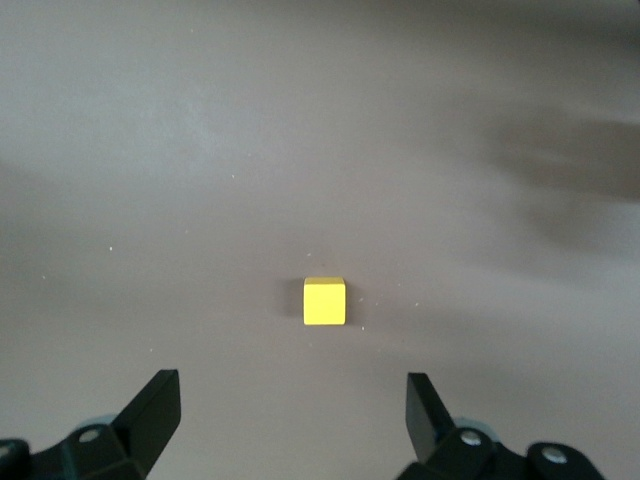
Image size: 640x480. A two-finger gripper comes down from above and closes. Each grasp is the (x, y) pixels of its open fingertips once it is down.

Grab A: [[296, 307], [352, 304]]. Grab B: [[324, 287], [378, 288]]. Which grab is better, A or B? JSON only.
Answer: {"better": "A", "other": "finger_hits_object"}

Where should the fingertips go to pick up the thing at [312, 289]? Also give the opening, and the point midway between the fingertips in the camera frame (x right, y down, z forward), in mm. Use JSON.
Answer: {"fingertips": [[297, 297], [351, 298]], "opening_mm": 68, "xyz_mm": [3, 71, 490]}

